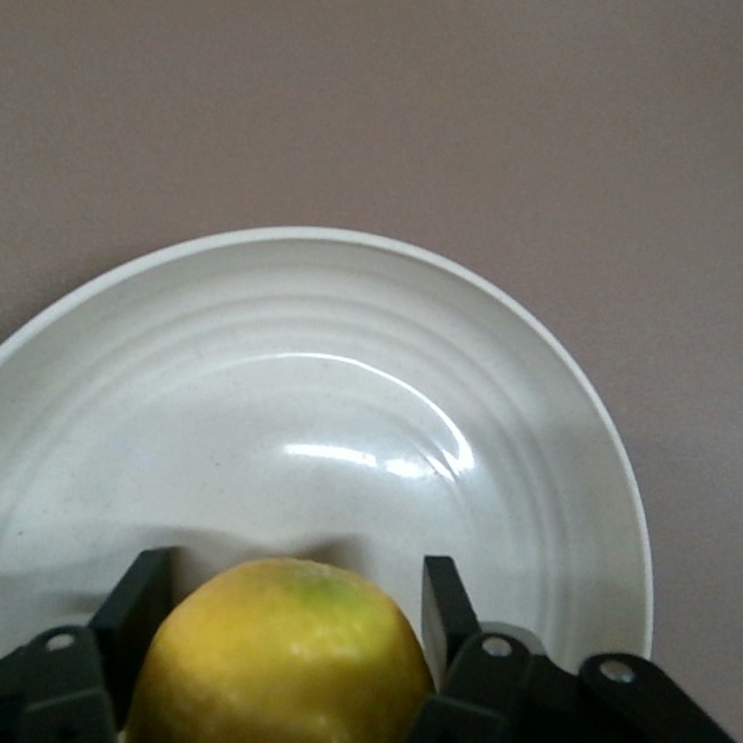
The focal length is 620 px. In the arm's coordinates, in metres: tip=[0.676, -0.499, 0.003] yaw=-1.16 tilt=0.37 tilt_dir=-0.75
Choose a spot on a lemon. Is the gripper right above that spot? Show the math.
Lemon: pixel (289, 647)
Where the gripper would land: (296, 599)
Error right in the image ~ -0.014 m
Error up in the image ~ 0.007 m (as if seen from straight overhead; perspective puts the point's pixel below the landing spot)
Image right, in the arm's axes = (cos(yaw), sin(yaw)) = (cos(-1.16), sin(-1.16)) = (0.399, -0.917)
Image up, in the arm's axes = (-sin(yaw), cos(yaw)) = (0.917, 0.399)
Move = error right * image right + error up * image up = -0.014 * (0.399, -0.917) + 0.007 * (0.917, 0.399) = (0.001, 0.016) m
Goal = tip + move = (0.676, -0.499) + (0.001, 0.016) = (0.677, -0.483) m
Distance to move = sqrt(0.001**2 + 0.016**2) = 0.016 m
Lined up (within 0.02 m)? 0.016 < 0.02, so yes
